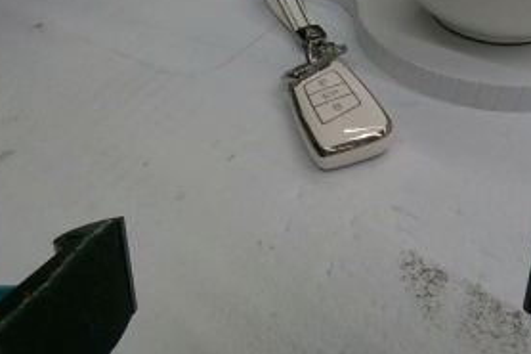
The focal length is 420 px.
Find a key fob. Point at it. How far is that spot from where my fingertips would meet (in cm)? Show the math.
Where the fingertips would meet: pixel (316, 240), depth ≈ 11.2 cm
Key fob: pixel (342, 117), depth ≈ 19.6 cm
Ahead = object depth - fingertip depth = 19.6 - 11.2 = 8.4 cm
Right of the fingertips ≈ 1.9 cm
Down from the fingertips ≈ -5.3 cm
Total distance = sqrt(ahead^2 + right^2 + down^2) = sqrt(8.4^2 + 1.9^2 + (-5.3)^2) = 10.1 cm
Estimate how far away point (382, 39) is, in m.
0.238
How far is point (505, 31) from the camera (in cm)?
20.9
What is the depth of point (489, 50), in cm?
22.4
